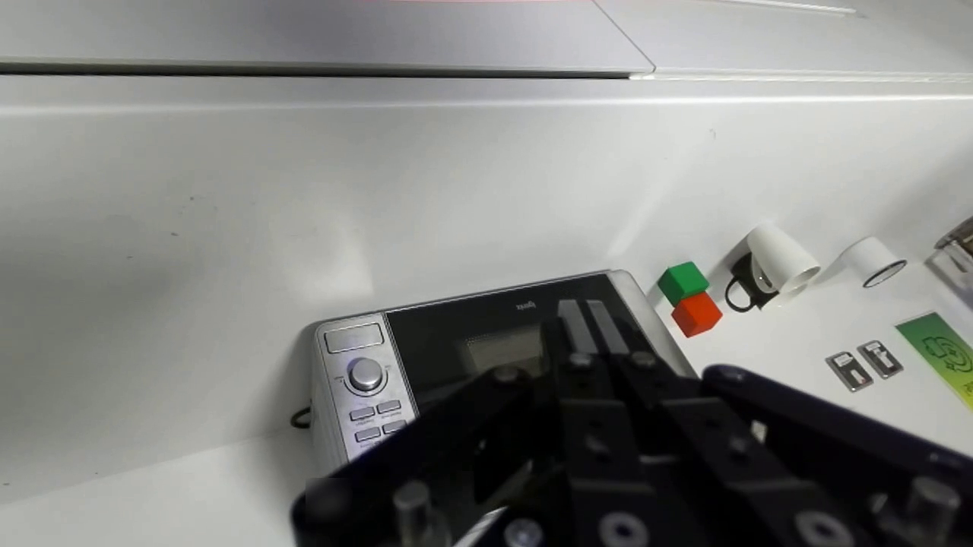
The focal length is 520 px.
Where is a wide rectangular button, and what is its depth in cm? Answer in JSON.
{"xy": [356, 336], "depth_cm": 56.3}
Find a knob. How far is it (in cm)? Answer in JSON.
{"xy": [362, 369], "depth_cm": 52.9}
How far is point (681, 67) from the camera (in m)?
0.57
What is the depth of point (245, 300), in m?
0.50
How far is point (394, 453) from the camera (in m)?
0.10
